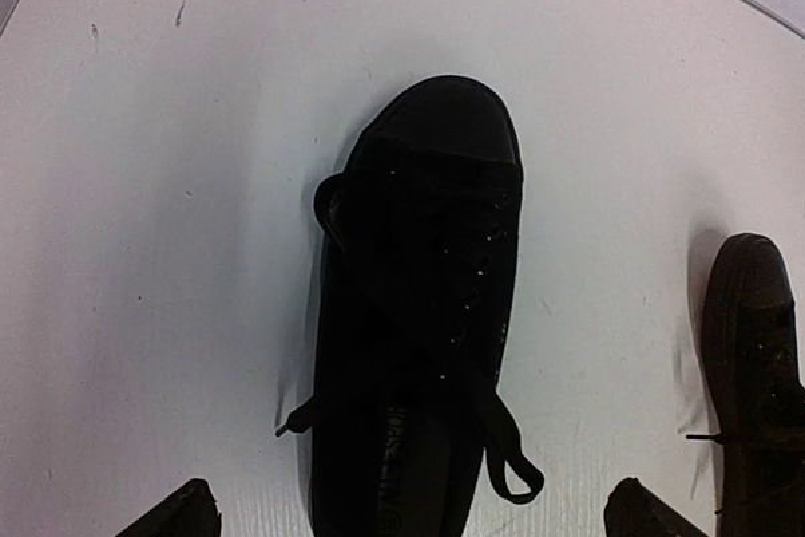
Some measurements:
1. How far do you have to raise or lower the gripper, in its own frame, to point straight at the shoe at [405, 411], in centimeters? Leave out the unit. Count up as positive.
-3
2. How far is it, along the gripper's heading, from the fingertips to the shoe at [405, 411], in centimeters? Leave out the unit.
6
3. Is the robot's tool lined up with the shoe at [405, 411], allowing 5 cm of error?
yes
